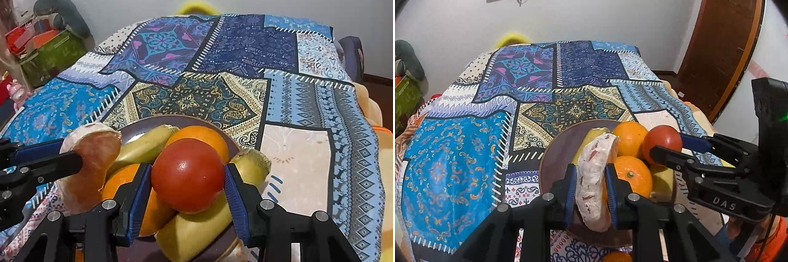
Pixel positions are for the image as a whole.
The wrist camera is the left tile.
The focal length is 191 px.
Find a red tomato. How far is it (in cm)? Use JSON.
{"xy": [189, 174], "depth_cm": 10.5}
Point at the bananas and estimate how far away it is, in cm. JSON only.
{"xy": [198, 230], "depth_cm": 12.6}
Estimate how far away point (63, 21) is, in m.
1.118
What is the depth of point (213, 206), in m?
0.131
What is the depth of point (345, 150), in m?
0.170
